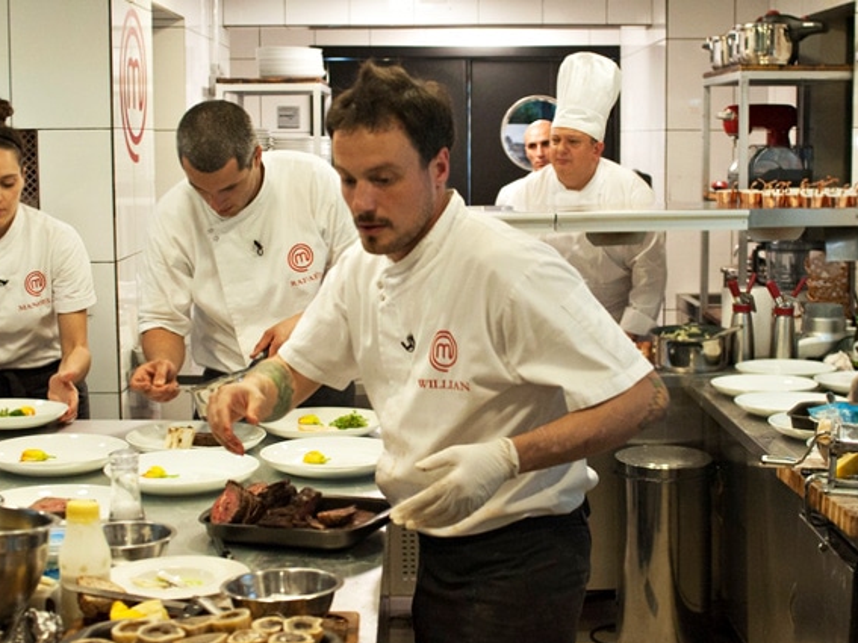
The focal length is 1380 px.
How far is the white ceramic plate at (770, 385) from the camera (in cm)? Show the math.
Edge pixels: (712, 386), (813, 380)
Physical size ≈ 31.3 cm
Size in the image = √((813 − 712)² + (386 − 380)²) = 101 px
Distance from the camera = focal length × physical size / size in the image = 1380 × 31.3 / 101 = 427.7 cm
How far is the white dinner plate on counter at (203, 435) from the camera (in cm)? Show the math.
Edge pixels: (125, 436), (267, 435)
Physical size ≈ 33.8 cm
Size in the image = √((267 − 125)² + (436 − 435)²) = 142 px
Distance from the camera = focal length × physical size / size in the image = 1380 × 33.8 / 142 = 328.5 cm
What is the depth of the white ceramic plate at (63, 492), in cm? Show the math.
Edge pixels: (0, 492), (109, 503)
Physical size ≈ 22.6 cm
Size in the image = √((109 − 0)² + (503 − 492)²) = 110 px
Distance from the camera = focal length × physical size / size in the image = 1380 × 22.6 / 110 = 283.5 cm
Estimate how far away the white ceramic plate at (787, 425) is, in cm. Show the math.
Edge pixels: (771, 415), (808, 439)
Physical size ≈ 11.6 cm
Size in the image = √((808 − 771)² + (439 − 415)²) = 44 px
Distance from the camera = focal length × physical size / size in the image = 1380 × 11.6 / 44 = 363.8 cm
